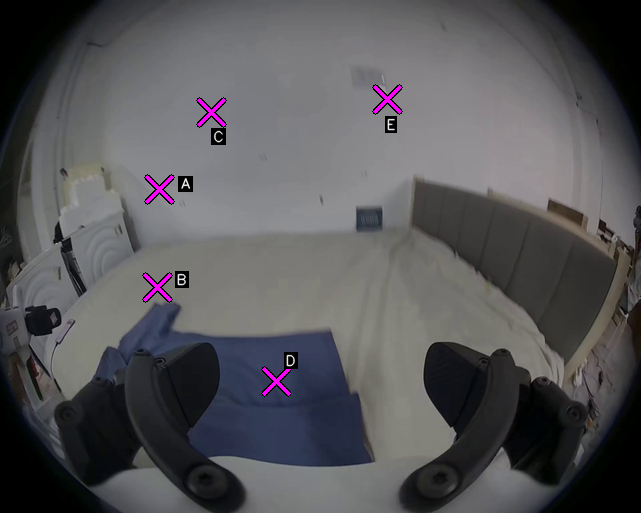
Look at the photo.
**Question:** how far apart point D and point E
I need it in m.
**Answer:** 1.439

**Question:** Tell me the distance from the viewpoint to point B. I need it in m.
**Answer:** 0.591

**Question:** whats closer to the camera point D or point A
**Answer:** point D

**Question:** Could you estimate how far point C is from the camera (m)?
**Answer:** 0.839

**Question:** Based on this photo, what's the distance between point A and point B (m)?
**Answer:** 0.912

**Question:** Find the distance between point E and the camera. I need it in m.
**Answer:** 0.867

